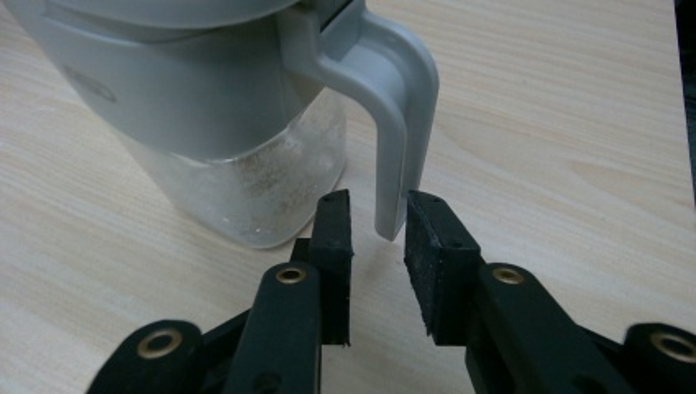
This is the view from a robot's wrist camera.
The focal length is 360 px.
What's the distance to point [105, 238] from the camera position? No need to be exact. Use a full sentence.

Looking through the camera, point [105, 238] is about 6 inches away.

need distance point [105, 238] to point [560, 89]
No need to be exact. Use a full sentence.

Taking depth into account, point [105, 238] and point [560, 89] are 10 inches apart.

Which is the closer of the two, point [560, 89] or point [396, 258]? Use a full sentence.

In the comparison between point [560, 89] and point [396, 258], the closer to the camera is point [396, 258].

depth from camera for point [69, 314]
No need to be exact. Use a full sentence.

Point [69, 314] has a depth from the camera of 6 inches.

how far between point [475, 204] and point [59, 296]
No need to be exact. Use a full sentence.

Taking depth into account, point [475, 204] and point [59, 296] are 7 inches apart.

